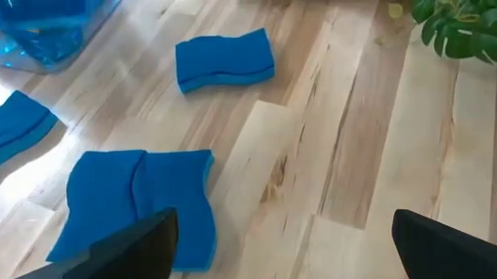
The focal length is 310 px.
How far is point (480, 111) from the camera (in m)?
0.284
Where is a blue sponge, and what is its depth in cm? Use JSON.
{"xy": [218, 60], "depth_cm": 33.1}
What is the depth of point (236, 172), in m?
0.280
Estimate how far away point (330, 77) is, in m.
0.323
